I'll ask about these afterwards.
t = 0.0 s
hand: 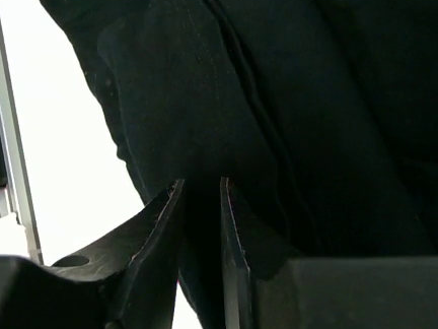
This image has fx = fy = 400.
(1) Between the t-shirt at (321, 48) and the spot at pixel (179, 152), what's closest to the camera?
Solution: The t-shirt at (321, 48)
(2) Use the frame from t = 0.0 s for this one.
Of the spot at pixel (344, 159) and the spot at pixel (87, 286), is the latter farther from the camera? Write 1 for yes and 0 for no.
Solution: 0
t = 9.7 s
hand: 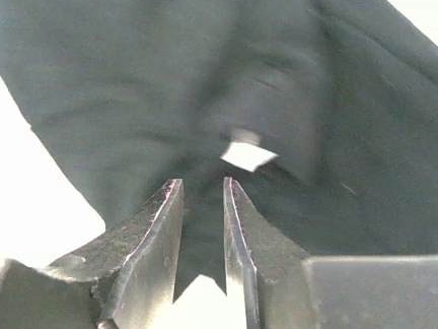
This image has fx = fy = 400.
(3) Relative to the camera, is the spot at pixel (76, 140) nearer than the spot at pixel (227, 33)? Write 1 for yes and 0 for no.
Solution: 0
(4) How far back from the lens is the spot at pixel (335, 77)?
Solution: Around 0.185 m
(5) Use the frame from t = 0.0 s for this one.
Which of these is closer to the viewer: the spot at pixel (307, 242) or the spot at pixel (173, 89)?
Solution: The spot at pixel (307, 242)
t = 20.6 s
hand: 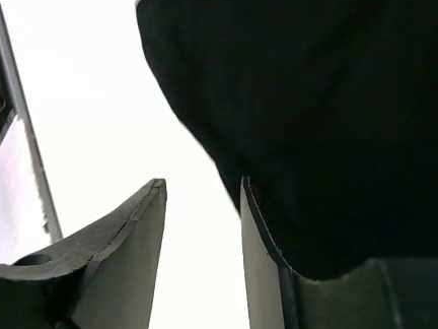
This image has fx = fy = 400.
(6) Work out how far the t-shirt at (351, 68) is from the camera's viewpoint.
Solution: Around 0.165 m
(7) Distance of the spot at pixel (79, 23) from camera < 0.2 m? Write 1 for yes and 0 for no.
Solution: 0
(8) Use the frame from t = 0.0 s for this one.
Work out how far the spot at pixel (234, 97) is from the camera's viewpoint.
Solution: Around 0.142 m
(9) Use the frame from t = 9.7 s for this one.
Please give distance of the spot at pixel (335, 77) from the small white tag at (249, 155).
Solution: Around 0.054 m
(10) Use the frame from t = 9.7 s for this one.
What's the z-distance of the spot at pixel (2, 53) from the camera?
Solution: Around 0.231 m
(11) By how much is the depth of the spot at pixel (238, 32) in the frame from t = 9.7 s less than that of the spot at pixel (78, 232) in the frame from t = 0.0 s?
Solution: 0.099 m
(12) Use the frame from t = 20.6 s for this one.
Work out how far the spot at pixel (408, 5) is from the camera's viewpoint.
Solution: Around 0.148 m
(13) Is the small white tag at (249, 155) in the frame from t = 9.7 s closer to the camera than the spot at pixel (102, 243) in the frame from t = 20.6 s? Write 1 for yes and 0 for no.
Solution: 0
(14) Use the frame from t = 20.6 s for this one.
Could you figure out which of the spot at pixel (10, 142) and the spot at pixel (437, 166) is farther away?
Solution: The spot at pixel (10, 142)
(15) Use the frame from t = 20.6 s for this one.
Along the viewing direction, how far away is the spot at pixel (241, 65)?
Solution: Around 0.201 m
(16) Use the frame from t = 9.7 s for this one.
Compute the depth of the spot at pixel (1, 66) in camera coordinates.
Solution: Around 0.232 m
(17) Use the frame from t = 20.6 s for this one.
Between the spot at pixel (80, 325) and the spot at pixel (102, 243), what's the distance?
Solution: Around 0.027 m
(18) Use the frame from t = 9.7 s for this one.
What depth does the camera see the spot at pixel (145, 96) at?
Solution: Around 0.201 m
